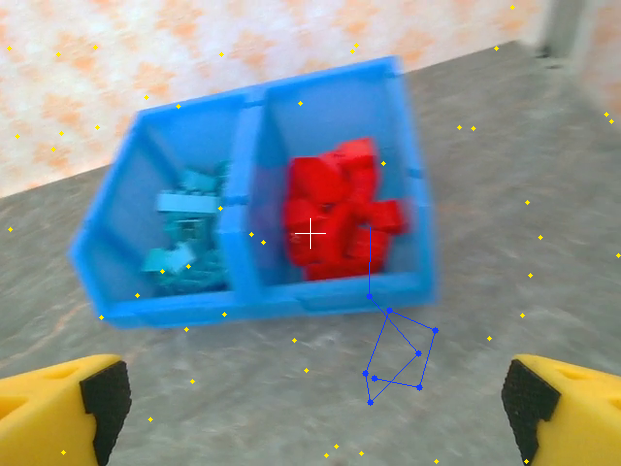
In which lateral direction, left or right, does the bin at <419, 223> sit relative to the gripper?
The answer is right.
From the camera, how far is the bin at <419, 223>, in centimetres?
The camera is 26.9 cm from the bin at <419, 223>.
